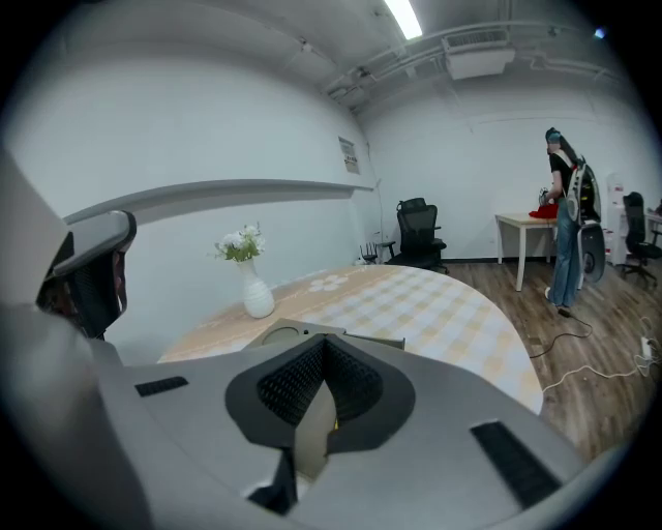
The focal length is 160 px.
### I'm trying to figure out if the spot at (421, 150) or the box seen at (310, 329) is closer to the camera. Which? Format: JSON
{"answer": "box seen at (310, 329)"}

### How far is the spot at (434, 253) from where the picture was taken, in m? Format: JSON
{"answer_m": 1.649}

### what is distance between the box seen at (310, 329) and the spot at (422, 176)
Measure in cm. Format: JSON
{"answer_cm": 287.0}

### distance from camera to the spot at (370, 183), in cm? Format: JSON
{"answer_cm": 254.6}

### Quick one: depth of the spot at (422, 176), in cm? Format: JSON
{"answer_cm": 216.7}

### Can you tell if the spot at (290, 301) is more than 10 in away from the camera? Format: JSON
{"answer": true}

